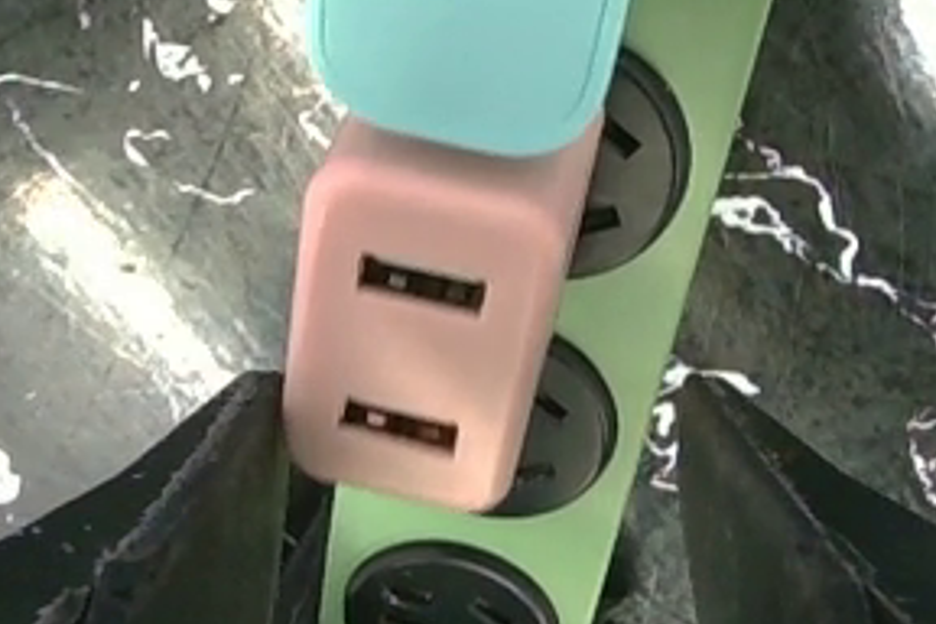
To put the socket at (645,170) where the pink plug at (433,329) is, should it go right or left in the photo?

left

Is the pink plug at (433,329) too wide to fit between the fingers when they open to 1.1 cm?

yep

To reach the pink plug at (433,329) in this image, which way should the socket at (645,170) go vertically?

down

